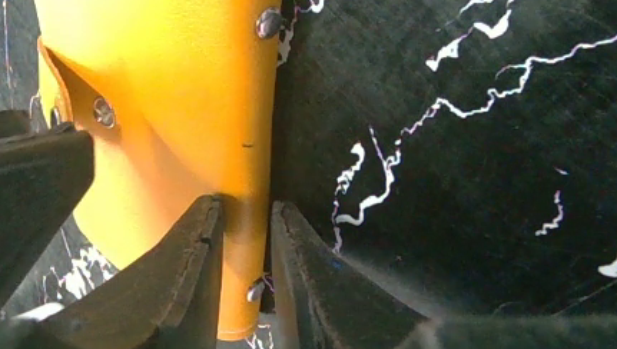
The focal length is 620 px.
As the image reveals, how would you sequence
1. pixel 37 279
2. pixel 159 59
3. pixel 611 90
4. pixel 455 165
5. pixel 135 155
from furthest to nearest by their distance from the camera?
pixel 37 279, pixel 135 155, pixel 159 59, pixel 455 165, pixel 611 90

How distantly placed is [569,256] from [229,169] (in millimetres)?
72

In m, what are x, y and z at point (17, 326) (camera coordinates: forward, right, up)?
(0.035, -0.017, -0.009)

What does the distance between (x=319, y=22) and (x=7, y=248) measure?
8.0cm

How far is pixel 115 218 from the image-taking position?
0.182m

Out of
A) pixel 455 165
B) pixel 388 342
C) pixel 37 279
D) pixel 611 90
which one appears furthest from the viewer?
pixel 37 279

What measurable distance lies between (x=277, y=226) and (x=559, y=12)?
0.230 ft

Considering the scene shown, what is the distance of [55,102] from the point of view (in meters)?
0.170

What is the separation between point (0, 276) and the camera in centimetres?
12.7

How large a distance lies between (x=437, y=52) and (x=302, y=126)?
0.039 metres

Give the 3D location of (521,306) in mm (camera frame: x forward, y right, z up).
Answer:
(118, 38, -24)

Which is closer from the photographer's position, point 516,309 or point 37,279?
point 516,309

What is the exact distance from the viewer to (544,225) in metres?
0.108

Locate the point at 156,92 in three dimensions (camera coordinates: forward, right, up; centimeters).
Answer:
(14.3, -3.6, 1.9)

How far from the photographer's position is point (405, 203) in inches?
4.99

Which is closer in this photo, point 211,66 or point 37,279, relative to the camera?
point 211,66

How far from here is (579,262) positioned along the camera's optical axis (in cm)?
10.7

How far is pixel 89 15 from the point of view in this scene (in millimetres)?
146

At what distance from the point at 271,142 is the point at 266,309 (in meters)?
0.052

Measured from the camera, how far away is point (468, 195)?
116mm

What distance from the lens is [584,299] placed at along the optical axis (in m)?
0.109

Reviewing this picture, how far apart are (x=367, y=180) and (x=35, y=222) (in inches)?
2.83
